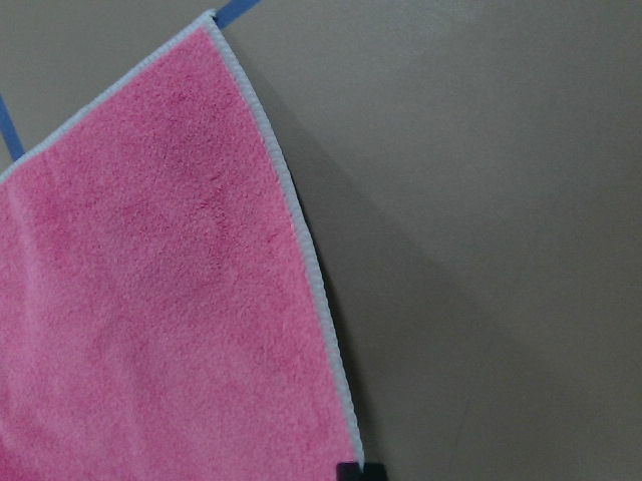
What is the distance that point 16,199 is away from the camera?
0.923 ft

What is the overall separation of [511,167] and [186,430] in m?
0.206

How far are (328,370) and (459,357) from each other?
0.060 metres

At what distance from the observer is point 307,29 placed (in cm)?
23.6

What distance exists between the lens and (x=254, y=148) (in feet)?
0.777

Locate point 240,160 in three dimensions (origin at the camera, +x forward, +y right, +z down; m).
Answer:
(0.238, -0.042, -0.040)

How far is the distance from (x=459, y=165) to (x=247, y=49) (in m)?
0.127

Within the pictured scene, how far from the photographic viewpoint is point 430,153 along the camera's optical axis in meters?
0.216

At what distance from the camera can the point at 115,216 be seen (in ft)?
0.841

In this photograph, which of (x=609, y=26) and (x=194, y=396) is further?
(x=194, y=396)

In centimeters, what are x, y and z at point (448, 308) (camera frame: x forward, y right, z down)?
(21.1, 5.8, 3.2)

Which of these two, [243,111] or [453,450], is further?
[243,111]

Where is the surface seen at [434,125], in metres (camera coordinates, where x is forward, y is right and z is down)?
(0.216, 0.053, -0.053)

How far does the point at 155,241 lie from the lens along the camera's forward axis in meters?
0.248

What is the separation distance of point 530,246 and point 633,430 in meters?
0.085

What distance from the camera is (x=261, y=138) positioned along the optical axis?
236 mm

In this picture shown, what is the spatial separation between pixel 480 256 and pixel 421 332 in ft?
0.144

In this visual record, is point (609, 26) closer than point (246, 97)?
Yes

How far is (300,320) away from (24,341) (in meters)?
0.177

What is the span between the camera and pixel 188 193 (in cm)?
24.4

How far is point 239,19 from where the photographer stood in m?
0.247
